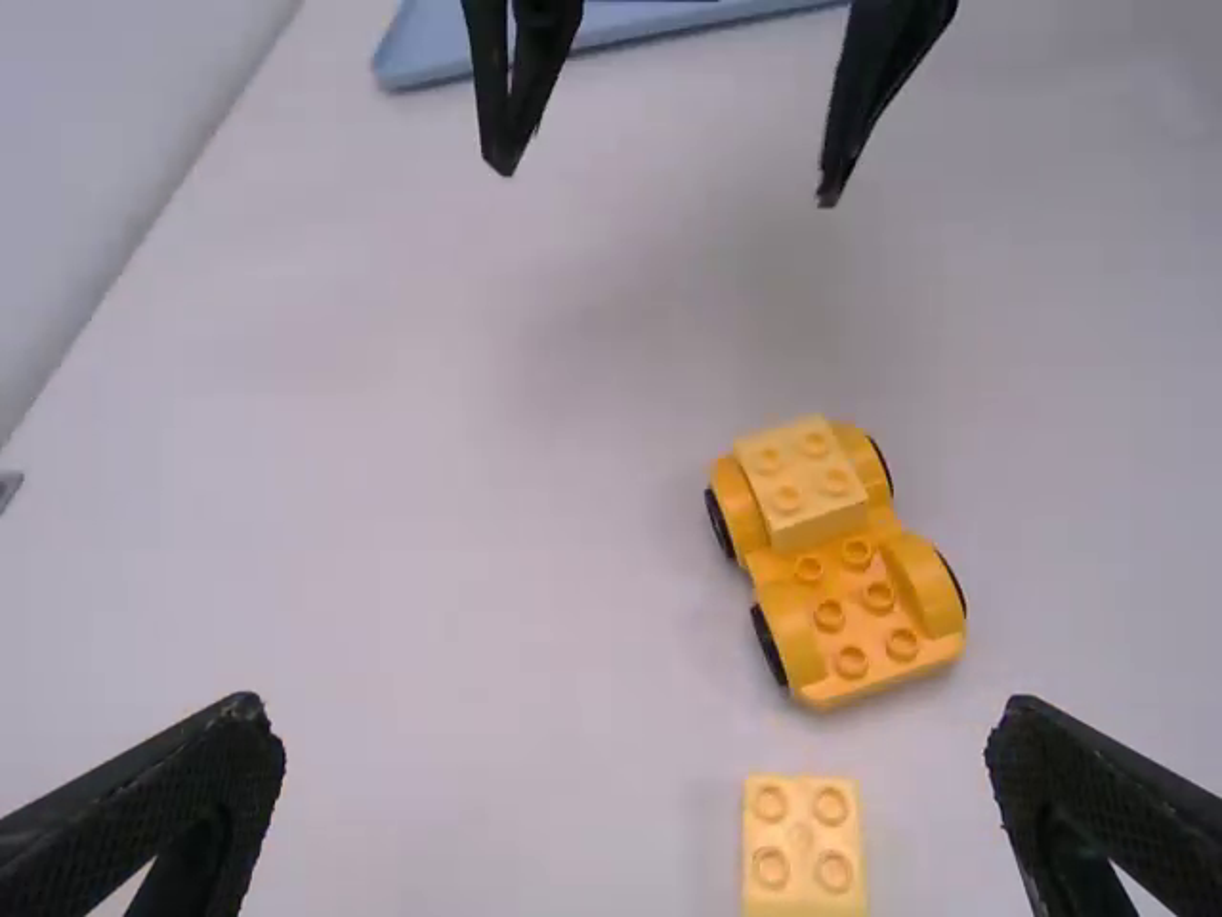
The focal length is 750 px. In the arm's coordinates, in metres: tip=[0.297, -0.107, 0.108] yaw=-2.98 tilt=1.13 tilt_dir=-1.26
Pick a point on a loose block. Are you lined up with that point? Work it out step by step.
Loose block: pixel (804, 845)
Where the gripper would land if lowered straight down: (786, 882)
Gap right in the image ≈ 0.005 m
Gap up in the image ≈ 0.008 m
Image right, in the arm's axes = (cos(yaw), sin(yaw)) = (cos(-2.98), sin(-2.98)) = (-0.987, -0.161)
Image up, in the arm's axes = (-sin(yaw), cos(yaw)) = (0.161, -0.987)
Move = gap right × image right + gap up × image up = 0.005 × (-0.987, -0.161) + 0.008 × (0.161, -0.987) = (-0.004, -0.009) m
Target = tip + move = (0.297, -0.107) + (-0.004, -0.009) = (0.293, -0.116) m
Distance to move = √((-0.004)² + (-0.009)²) = 0.010 m
Lined up (within 0.02 m)? 0.010 < 0.02, so yes
